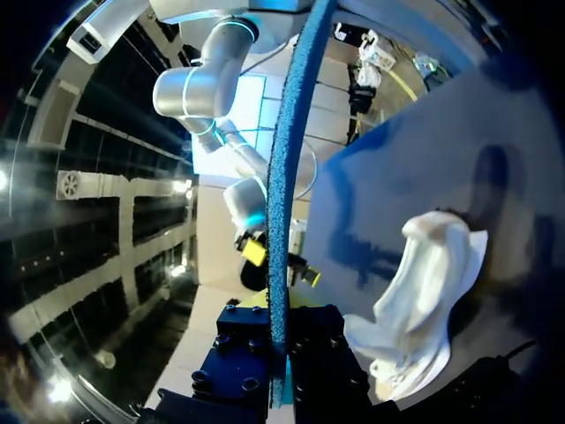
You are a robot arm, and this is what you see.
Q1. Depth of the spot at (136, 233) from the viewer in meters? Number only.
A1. 3.51

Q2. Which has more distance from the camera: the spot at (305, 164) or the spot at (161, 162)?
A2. spot at (161, 162)

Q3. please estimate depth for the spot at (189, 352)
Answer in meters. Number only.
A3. 1.66

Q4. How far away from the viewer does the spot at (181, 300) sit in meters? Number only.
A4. 4.80

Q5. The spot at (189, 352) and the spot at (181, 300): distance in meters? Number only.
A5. 3.83

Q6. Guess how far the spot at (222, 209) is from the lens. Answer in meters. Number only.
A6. 2.38

